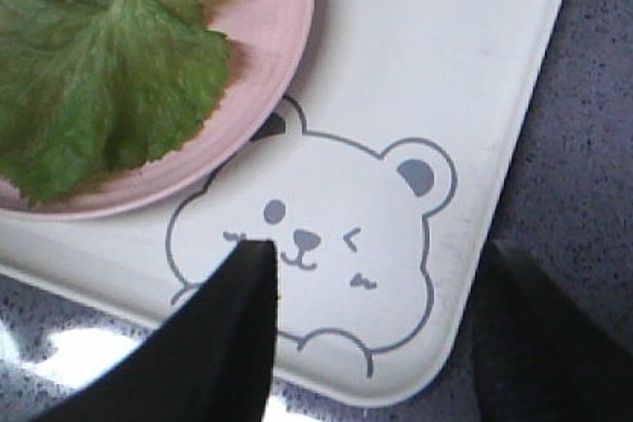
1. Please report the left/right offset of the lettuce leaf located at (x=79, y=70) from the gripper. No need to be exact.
Left: 5in
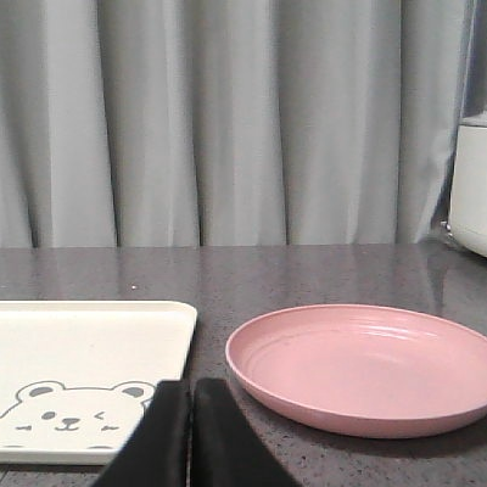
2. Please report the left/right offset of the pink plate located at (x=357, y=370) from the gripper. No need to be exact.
Right: 5in
